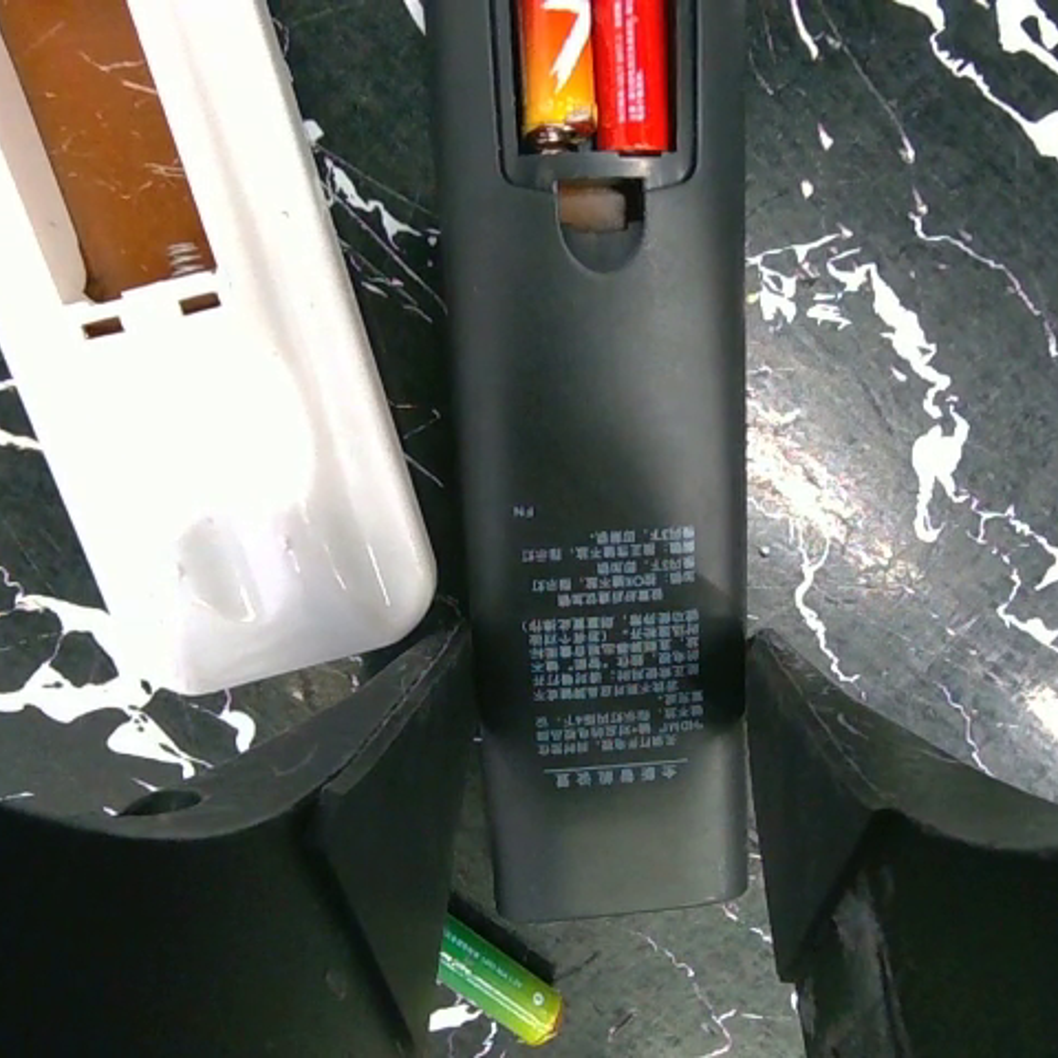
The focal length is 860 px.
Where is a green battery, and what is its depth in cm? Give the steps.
Location: (514, 997)
Edges: (479, 1007), (512, 960)
Apparent size = √((512 - 479)² + (1007 - 960)²) = 57 px
Real size ≈ 1.0 cm
Distance = focal length · real size / apparent size = 860 · 1.0 / 57 = 15.1 cm
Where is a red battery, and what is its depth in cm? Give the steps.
Location: (631, 111)
Edges: (596, 77), (669, 76)
Apparent size = √((669 - 596)² + (77 - 76)²) = 73 px
Real size ≈ 1.0 cm
Distance = focal length · real size / apparent size = 860 · 1.0 / 73 = 11.8 cm
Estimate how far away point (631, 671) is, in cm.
13.7
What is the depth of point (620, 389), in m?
0.126
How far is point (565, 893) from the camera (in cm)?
14.5
